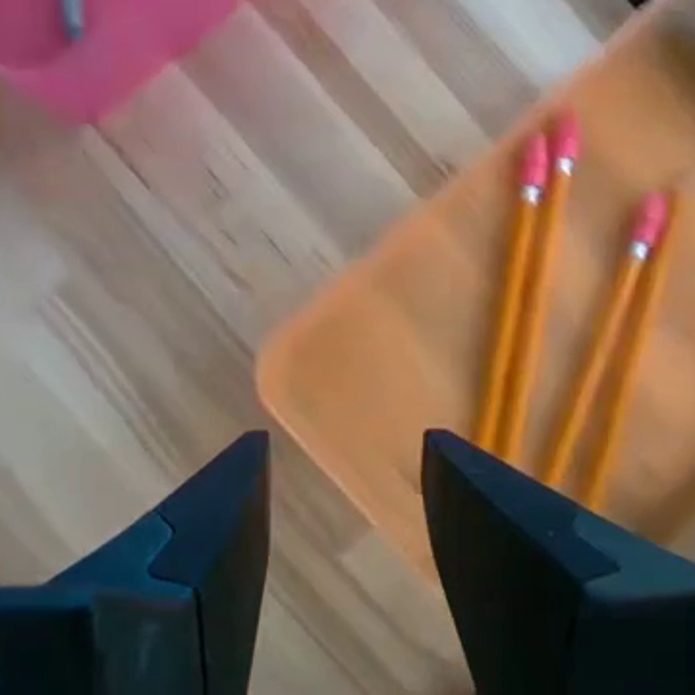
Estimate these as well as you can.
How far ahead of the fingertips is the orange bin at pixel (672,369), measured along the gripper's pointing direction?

Approx. 17 cm.

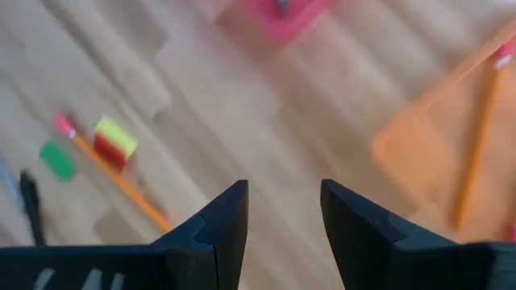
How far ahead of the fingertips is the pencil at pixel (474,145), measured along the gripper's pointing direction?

Approx. 14 cm.

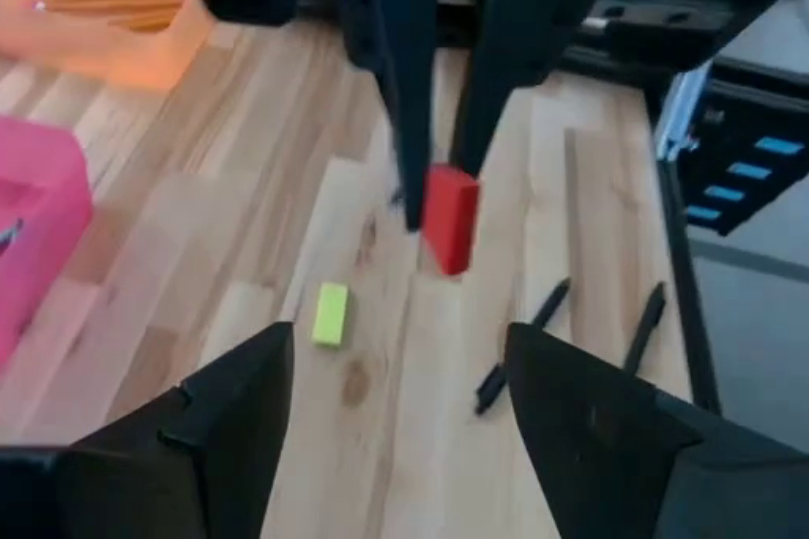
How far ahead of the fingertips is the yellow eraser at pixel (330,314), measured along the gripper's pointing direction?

Approx. 25 cm.

